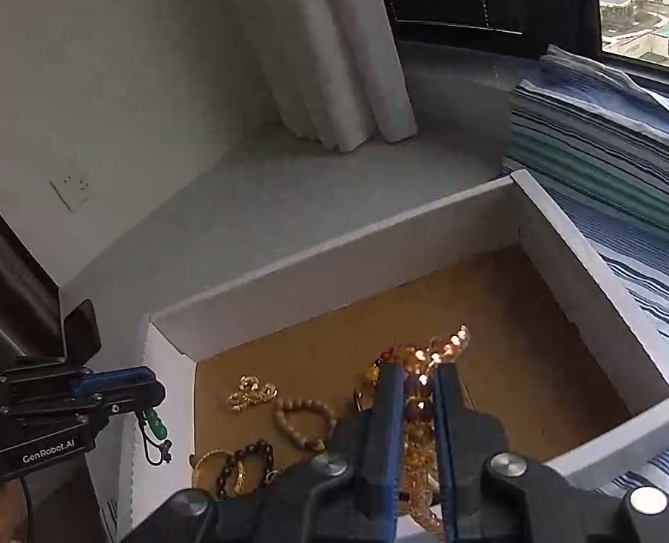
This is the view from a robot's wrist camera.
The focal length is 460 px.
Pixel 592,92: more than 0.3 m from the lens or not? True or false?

true

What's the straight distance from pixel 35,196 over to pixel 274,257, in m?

0.582

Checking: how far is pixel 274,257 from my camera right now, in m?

0.665

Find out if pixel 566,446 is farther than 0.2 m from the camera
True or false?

true

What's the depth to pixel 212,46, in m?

0.853

